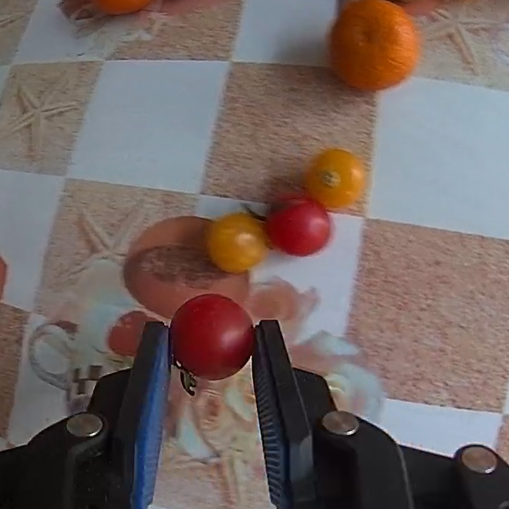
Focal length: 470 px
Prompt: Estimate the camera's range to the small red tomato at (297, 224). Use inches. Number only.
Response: 6.0

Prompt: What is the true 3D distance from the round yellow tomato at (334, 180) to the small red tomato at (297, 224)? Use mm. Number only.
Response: 20

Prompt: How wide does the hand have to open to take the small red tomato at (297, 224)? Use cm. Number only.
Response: 2.2

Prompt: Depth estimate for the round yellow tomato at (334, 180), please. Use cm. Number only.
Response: 15.2

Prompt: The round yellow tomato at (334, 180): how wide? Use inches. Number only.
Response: 0.8

